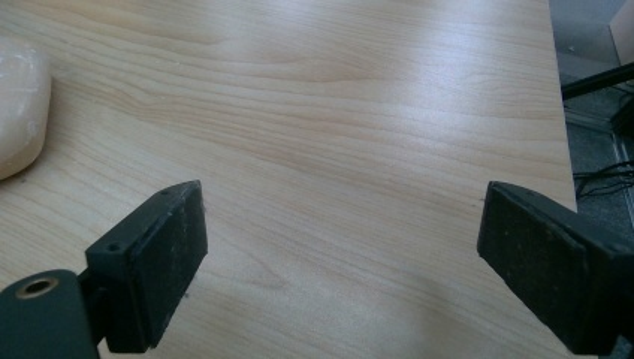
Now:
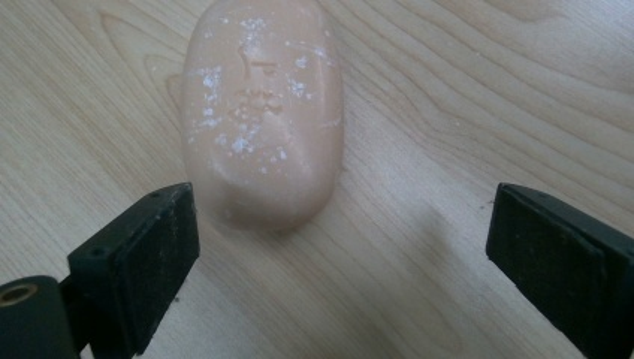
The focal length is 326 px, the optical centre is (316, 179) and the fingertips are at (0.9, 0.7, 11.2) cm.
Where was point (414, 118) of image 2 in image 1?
[130, 102]
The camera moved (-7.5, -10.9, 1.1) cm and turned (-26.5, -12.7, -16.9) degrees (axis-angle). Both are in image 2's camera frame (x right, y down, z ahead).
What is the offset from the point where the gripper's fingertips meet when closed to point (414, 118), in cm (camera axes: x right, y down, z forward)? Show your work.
Same point in image 1: (130, 102)
Lens distortion: small
Corrected for the turn = (130, 102) rotated by (26.5, 12.7, 16.9) degrees = (237, -128)
Parallax in y = -128 - 118 = -246 px
Pixels from centre = -128 - 179 = -307 px
Depth = (focal length × move down - pixels from centre × move ahead) / parallax = (326 × (-10.9) - (-307) × 1.1) / (-246) = (-3553.4 - (-337.7)) / (-246) = -3215.7 / (-246) = 13.1 cm
Right of the camera = (x - centre x) × depth / focal length = (414 - 316) × 13.1 / 326 = 3.9 cm
Down from the camera = (y - centre y) × depth / focal length = (118 - 179) × 13.1 / 326 = -2.5 cm
Offset = (right, down, depth) - fingertips = (3.9, -2.5, 13.1) - (0.9, 0.7, 11.2) = (3.0, -3.2, 1.9) cm
Would the fingertips close on that exact spot? no
